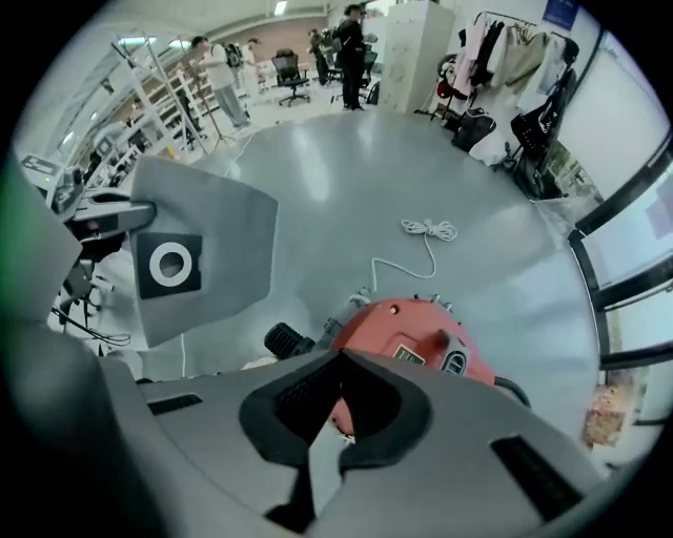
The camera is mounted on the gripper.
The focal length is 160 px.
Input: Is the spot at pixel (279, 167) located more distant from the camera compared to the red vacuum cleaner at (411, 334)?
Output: Yes.
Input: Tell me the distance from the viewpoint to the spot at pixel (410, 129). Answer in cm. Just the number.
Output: 117.4
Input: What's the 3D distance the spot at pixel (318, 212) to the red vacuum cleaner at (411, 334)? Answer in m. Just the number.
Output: 0.726
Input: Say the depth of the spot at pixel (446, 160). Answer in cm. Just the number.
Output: 99.4
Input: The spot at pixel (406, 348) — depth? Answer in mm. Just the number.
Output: 179
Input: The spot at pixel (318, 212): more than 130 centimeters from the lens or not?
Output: No.
